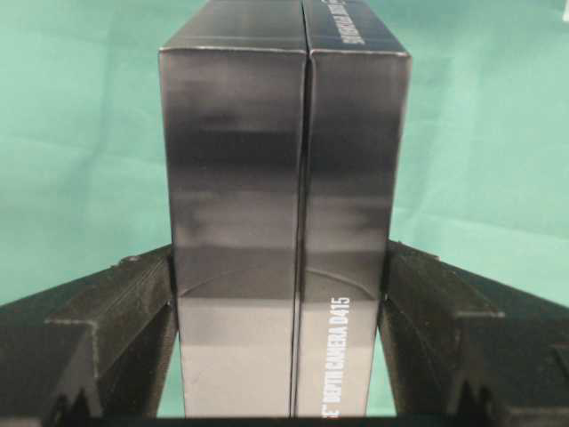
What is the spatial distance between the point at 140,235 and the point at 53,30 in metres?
0.165

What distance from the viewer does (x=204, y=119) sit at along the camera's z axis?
0.389ft

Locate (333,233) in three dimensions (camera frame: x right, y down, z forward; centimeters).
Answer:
(1.2, 0.3, 13.3)

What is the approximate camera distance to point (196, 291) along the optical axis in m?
0.139

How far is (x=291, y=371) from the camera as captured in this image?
15.2 cm

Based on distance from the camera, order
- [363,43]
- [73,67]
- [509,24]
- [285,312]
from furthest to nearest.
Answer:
1. [73,67]
2. [509,24]
3. [285,312]
4. [363,43]

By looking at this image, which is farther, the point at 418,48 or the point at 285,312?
the point at 418,48

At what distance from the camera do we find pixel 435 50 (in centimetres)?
39.5

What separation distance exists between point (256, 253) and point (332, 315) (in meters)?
0.026

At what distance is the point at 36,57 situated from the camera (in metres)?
0.434

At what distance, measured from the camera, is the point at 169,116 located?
0.387ft

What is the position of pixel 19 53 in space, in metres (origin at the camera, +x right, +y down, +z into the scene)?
(-0.197, -0.127, 0.435)

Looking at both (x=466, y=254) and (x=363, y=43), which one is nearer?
(x=363, y=43)

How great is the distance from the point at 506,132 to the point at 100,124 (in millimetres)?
297

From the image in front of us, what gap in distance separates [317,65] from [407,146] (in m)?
0.308

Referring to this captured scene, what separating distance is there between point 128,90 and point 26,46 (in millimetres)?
84

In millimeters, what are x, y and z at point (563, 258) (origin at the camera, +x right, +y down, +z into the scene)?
(200, 26, 409)

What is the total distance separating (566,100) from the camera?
15.24 inches

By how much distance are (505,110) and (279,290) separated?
312 millimetres

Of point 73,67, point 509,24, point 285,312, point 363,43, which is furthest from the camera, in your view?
point 73,67

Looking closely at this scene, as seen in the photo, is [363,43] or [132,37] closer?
[363,43]

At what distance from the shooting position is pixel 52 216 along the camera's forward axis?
1.505 ft

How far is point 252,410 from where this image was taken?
6.13 inches
